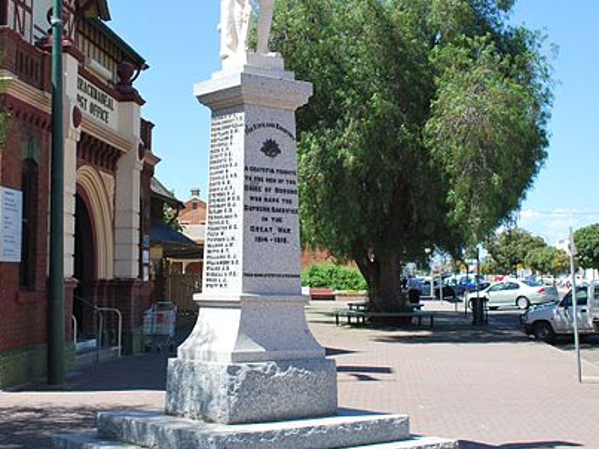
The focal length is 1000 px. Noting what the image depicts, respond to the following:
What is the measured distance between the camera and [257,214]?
31.4 feet

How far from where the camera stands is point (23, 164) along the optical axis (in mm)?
15901

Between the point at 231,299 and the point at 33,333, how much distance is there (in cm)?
777

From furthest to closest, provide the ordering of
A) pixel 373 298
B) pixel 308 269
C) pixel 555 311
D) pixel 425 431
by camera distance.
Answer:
pixel 308 269 → pixel 373 298 → pixel 555 311 → pixel 425 431

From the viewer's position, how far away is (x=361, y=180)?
29.4 meters

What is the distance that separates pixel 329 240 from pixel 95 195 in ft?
35.9

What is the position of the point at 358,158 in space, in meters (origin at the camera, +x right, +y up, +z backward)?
(1.66, 1.86, -28.16)

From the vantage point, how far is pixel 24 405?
44.3 ft

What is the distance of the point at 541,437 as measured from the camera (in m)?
11.4

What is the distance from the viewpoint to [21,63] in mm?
15753

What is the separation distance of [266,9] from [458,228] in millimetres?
19337

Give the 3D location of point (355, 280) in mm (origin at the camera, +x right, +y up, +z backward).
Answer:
(4082, -4015, -73497)

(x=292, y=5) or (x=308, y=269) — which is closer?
(x=292, y=5)

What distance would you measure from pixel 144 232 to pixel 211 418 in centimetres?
1474

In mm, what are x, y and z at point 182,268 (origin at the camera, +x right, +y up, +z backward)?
(-5630, -2089, -48193)

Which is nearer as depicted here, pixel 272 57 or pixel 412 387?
pixel 272 57

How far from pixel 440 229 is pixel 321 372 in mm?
21167

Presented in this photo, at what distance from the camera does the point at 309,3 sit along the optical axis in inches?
1165

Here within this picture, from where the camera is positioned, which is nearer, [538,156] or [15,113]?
[15,113]

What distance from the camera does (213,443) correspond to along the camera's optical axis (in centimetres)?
845

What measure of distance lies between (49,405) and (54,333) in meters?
2.49

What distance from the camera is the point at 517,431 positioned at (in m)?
11.9

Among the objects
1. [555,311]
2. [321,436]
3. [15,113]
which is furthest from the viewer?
[555,311]
